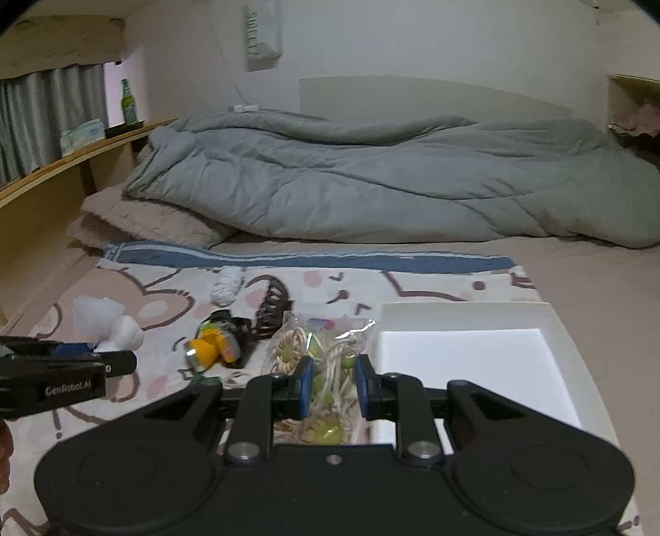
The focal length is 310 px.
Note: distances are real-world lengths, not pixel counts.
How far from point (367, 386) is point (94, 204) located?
0.88m

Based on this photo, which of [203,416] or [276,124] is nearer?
[203,416]

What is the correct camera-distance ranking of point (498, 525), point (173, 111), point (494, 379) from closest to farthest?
point (498, 525)
point (494, 379)
point (173, 111)

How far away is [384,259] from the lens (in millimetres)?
606

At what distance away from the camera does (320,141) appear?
89.5 cm

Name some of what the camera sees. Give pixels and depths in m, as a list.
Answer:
- white box (557, 330): 0.362 m

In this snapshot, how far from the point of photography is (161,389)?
0.37m

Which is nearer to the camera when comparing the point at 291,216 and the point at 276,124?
the point at 291,216

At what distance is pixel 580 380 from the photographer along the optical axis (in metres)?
0.29

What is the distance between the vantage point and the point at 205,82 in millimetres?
999

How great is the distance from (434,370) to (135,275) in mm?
633

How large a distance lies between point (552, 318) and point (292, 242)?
579 millimetres

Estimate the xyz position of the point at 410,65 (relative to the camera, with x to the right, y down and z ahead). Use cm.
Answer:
(28.0, -83.7, 91.9)

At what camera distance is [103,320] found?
0.18 metres

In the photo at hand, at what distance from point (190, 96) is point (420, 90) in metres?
0.96

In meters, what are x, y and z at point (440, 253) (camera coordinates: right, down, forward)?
(0.221, -0.070, 0.629)

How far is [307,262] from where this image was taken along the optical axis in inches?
23.60

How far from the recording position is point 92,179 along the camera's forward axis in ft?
2.94
